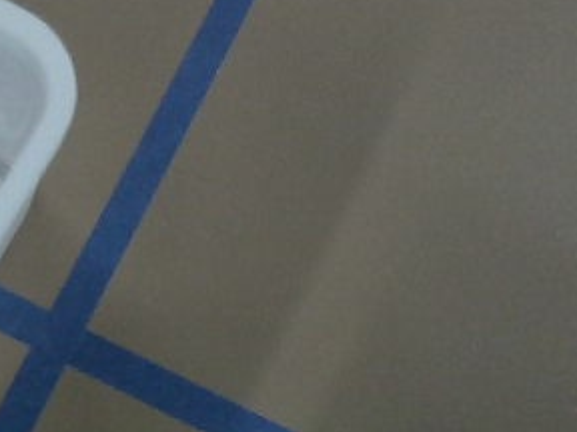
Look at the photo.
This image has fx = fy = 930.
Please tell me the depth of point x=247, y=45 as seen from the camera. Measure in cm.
25.0 cm or so.

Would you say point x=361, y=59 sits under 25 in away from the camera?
Yes

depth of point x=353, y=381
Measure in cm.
24.6 cm, roughly.

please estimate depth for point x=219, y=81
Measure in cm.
Somewhere near 24.7 cm.

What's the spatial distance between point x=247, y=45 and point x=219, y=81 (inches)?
Close to 0.5 in.

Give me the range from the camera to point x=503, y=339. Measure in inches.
Depth: 10.1 in.

